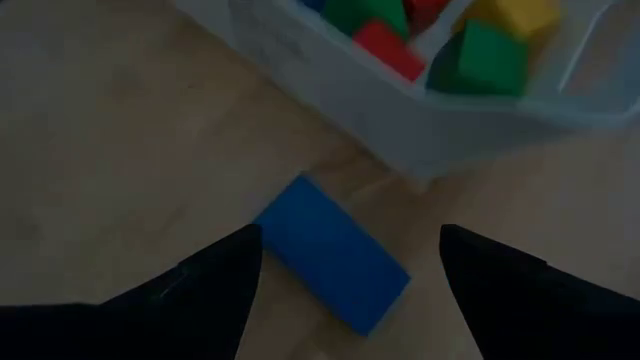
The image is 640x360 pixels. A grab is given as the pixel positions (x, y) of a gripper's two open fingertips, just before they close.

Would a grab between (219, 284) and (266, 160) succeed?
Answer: No

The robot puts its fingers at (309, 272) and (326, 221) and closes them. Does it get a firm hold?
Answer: No

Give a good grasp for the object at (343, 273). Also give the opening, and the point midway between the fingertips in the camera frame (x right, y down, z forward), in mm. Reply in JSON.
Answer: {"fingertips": [[282, 305], [365, 210]], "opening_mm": 54, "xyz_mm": [1, 31, 138]}

